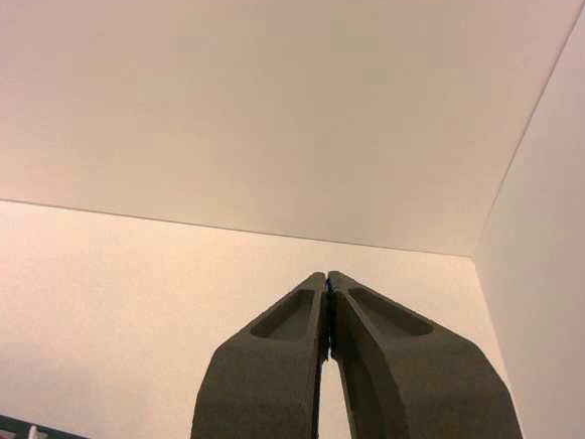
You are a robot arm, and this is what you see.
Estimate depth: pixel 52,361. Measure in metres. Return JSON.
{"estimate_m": 0.499}
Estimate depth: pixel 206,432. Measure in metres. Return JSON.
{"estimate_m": 0.069}
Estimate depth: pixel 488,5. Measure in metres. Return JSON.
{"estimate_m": 0.467}
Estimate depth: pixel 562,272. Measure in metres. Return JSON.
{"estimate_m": 0.458}
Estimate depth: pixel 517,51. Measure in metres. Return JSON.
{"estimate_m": 0.492}
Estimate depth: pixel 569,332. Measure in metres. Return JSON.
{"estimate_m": 0.441}
